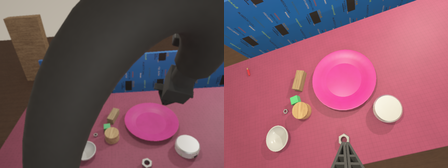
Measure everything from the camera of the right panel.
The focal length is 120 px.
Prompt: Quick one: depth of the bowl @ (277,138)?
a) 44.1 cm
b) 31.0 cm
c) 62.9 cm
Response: a)

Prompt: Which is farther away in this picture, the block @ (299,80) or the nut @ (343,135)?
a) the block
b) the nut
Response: a)

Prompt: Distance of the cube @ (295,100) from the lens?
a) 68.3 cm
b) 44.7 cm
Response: b)

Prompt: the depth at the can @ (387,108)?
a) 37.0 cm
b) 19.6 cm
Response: a)

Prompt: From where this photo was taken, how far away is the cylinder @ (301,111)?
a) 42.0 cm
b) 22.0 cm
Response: a)

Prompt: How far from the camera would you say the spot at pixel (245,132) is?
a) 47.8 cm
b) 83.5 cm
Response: a)

